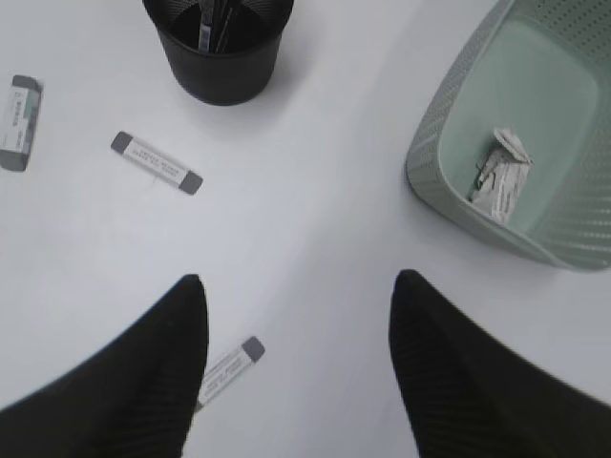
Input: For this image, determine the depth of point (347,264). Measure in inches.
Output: 14.1 inches
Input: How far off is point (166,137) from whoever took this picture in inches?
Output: 13.4 inches
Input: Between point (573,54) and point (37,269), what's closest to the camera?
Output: Point (37,269)
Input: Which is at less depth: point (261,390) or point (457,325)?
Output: Point (457,325)
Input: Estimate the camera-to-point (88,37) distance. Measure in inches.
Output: 13.2 inches
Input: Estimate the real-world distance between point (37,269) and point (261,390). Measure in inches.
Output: 7.0 inches
